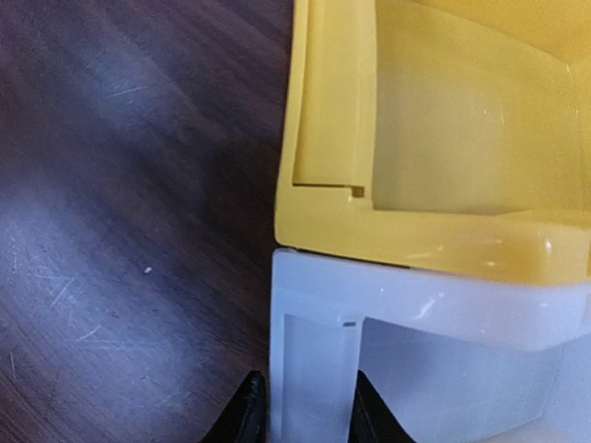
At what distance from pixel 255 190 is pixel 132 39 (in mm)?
84

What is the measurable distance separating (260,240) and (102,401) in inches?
4.08

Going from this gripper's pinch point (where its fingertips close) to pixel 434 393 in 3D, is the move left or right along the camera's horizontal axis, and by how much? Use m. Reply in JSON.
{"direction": "right", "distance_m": 0.058}

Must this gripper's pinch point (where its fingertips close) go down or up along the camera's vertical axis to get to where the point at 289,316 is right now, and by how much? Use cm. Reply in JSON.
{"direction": "up", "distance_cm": 3.1}

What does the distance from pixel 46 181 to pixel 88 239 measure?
0.033 meters

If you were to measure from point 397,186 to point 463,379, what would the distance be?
9.4 centimetres

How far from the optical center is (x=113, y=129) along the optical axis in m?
0.102

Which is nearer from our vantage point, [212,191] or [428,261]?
[428,261]

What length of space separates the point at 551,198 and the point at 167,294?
0.185 meters

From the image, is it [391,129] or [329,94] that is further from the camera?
[391,129]

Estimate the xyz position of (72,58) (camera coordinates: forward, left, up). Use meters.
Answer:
(0.098, 0.099, 0.070)

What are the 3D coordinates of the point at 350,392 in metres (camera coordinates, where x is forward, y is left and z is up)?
(0.070, -0.013, -0.043)

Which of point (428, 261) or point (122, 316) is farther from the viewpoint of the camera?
point (122, 316)

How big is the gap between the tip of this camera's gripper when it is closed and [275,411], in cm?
1.5

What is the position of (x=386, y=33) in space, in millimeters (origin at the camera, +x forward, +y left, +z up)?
(111, -36, 77)

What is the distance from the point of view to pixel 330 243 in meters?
0.070

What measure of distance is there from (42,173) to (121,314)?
2.68 inches

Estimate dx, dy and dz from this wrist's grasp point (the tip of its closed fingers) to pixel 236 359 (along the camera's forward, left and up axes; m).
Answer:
(0.018, 0.026, 0.001)

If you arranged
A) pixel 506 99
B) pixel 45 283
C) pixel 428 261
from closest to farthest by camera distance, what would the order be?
pixel 428 261, pixel 45 283, pixel 506 99

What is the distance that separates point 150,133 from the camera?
0.104 m

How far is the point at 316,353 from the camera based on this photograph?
0.232 feet

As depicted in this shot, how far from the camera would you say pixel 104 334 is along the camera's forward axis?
0.103 meters

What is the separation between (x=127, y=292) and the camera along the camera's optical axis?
4.10 inches

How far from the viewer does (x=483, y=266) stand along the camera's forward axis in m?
0.048

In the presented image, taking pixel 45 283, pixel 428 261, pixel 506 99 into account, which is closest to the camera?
pixel 428 261

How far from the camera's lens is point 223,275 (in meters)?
0.109

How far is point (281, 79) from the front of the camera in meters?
0.109
